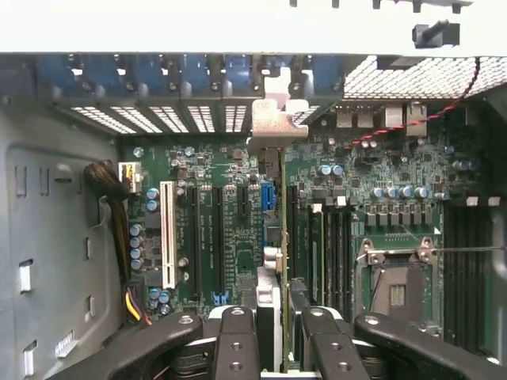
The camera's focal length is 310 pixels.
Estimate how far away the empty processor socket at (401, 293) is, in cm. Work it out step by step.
Real size ≈ 4.5 cm
Edges: (374, 293), (423, 294)
Size in pixels = √((423 − 374)² + (294 − 293)²) = 49 px
Distance = focal length × real size ÷ size in pixels = 310 × 4.5 ÷ 49 = 28.5 cm
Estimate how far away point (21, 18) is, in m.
0.105
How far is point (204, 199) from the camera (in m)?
0.262
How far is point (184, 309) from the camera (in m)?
0.263
